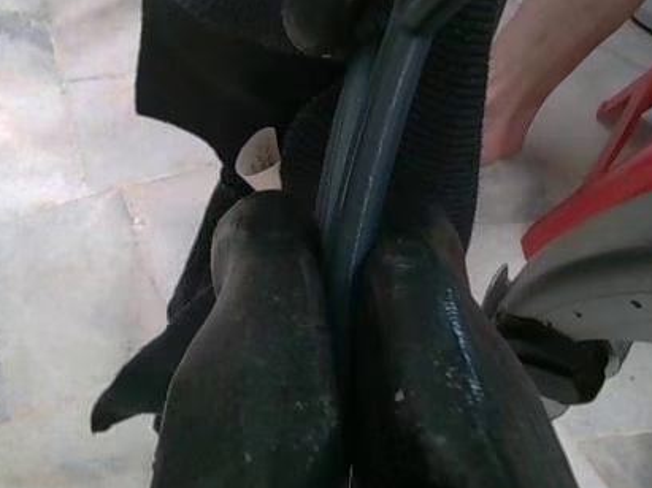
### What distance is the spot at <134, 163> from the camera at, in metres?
I'd estimate 0.86 meters.

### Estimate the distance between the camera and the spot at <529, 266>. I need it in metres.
That's 0.46 meters.

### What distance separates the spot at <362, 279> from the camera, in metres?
Close to 0.08 meters.

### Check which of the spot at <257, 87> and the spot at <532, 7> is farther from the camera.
The spot at <532, 7> is more distant.

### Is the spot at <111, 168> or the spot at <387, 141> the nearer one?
the spot at <387, 141>

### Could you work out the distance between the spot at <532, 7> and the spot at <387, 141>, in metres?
My estimate is 0.69 meters.

